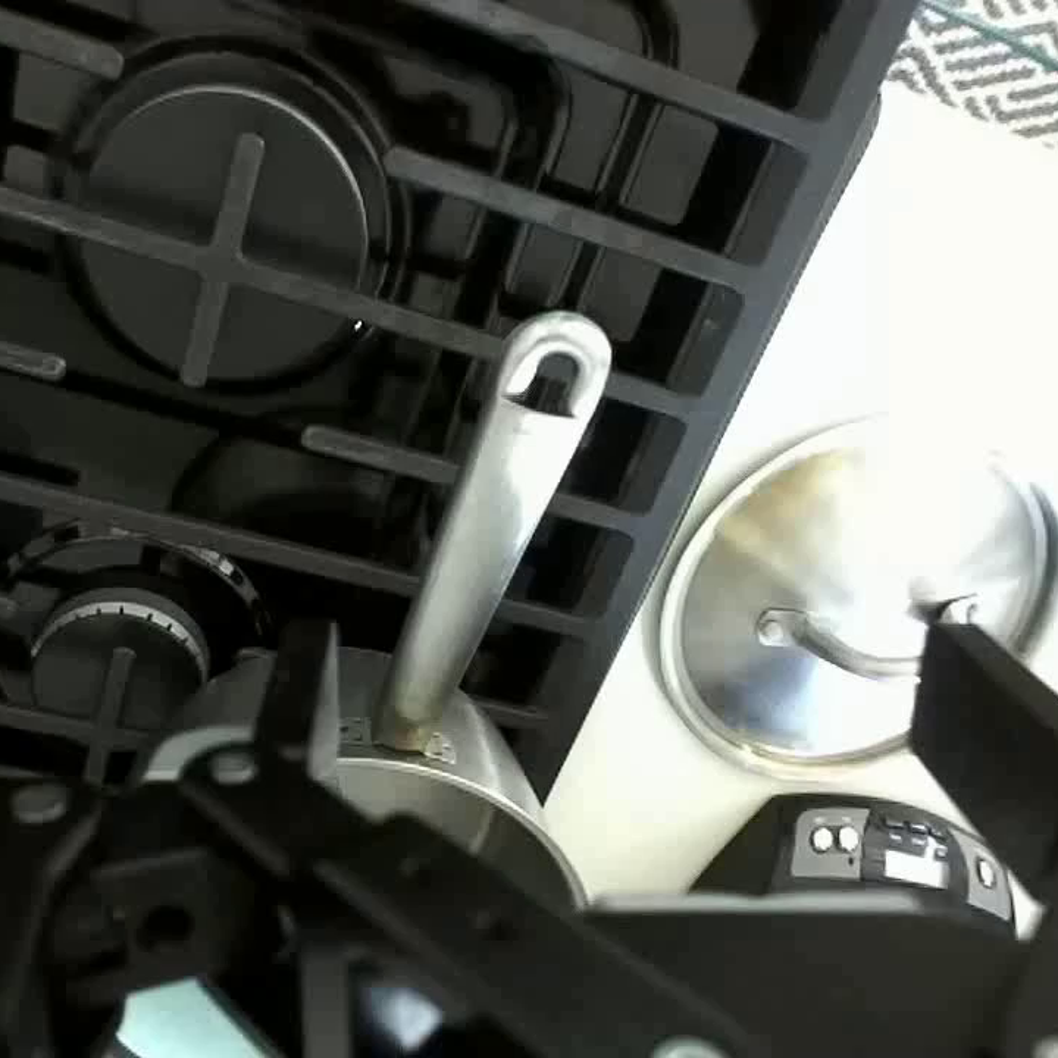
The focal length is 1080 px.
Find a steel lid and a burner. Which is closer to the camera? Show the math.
Steel lid: pixel (879, 538), depth: about 46.5 cm
Burner: pixel (232, 141), depth: about 38.0 cm
Compare the depths: 38.0 < 46.5
Answer: burner
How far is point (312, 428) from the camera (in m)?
0.395
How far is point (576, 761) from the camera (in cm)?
50.5
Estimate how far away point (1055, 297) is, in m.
0.431
